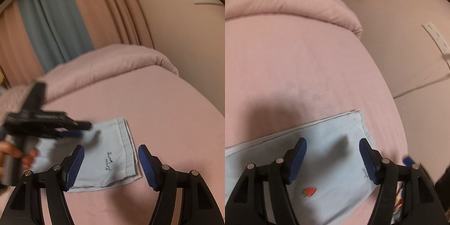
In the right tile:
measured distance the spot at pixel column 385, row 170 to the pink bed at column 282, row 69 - 0.172 m
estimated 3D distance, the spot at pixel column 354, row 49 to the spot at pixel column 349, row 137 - 0.274 m
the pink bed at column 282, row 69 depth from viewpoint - 0.132 m
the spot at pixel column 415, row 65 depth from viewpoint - 0.536 m
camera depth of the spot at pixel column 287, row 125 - 0.117 m
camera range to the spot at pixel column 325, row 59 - 0.196 m
